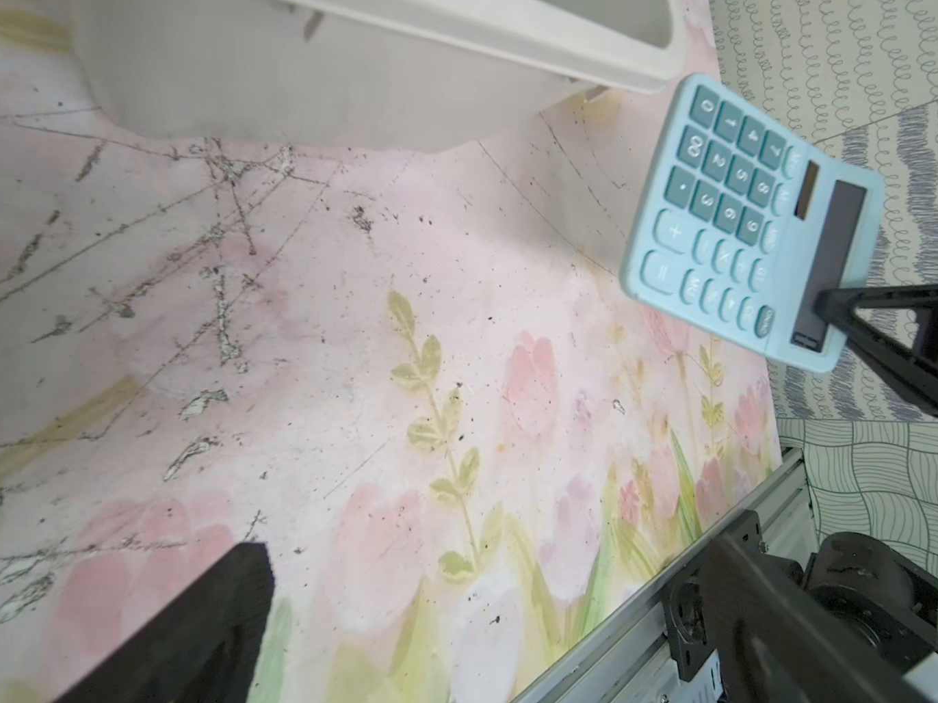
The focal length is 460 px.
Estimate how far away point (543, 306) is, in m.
0.336
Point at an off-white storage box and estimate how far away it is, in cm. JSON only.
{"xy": [347, 7], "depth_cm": 9.6}
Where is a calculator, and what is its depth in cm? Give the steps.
Pixel: (758, 215)
Edge pixels: (717, 335), (791, 133)
Size in the image = √((791 - 717)² + (335 - 133)²) = 215 px
True size ≈ 11.6 cm
Distance = focal length · true size / size in the image = 460 · 11.6 / 215 = 24.8 cm
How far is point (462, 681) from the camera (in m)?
0.251
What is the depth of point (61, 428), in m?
0.161
